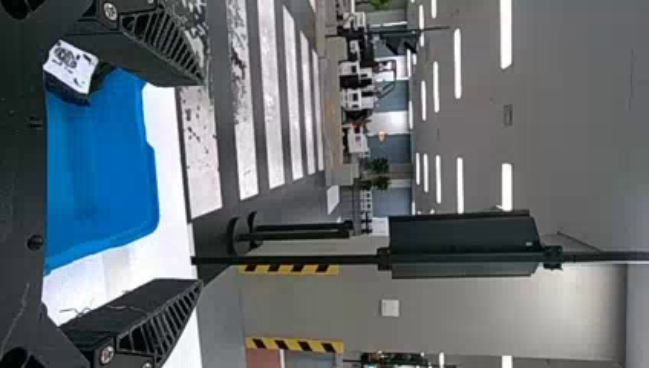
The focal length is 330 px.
Prompt: depth of the spot at (288, 63)
Report lengths in feet.
Response: 14.2

Prompt: distance from camera to the spot at (528, 190)? Report lengths in feet.
Response: 11.7

Prompt: Let me know whether the packet at (71, 68) is farther from the camera than 0.5 feet. (Y/N)
Response: Y

Prompt: Compare the depth of the spot at (52, 128) and the spot at (418, 282); which is closer to the camera?
Response: spot at (52, 128)

Prompt: Depth check: is the spot at (271, 279) in front of the spot at (259, 223) from the camera's point of view? (Y/N)
Response: Y

Prompt: What's the camera's distance to the spot at (541, 345)? Report lengths in feet.
Response: 7.5

Prompt: Say how far the spot at (259, 223) is from the packet at (71, 68). Report lengths in feet.
Response: 9.2

Prompt: The spot at (528, 190) and the spot at (288, 63): distance? Report lengths in feet.
Response: 10.6

